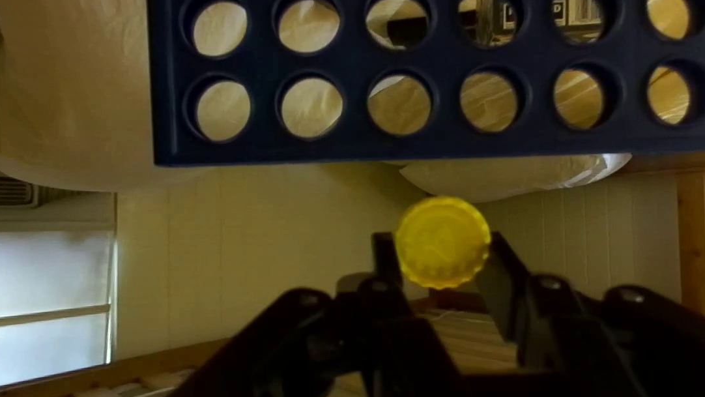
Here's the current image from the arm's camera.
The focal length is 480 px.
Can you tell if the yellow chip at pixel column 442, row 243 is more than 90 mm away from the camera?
Yes
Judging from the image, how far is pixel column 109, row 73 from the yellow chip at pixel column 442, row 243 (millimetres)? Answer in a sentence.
Between pixel column 109, row 73 and the yellow chip at pixel column 442, row 243, the distance is 380 mm.
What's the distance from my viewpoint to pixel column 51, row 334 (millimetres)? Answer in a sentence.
Pixel column 51, row 334 lies at roughly 1112 mm from the camera.
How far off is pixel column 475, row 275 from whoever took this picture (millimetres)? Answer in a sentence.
The distance between the lens and pixel column 475, row 275 is 162 mm.
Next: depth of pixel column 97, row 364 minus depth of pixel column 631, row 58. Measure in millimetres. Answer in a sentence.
The distance from the camera to pixel column 97, row 364 exceeds that to pixel column 631, row 58 by 995 mm.
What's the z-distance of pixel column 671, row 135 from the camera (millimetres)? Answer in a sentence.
The camera's distance to pixel column 671, row 135 comes out to 176 mm.
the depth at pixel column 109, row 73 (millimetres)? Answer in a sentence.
Pixel column 109, row 73 has a depth from the camera of 422 mm.
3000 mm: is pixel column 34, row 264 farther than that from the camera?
No
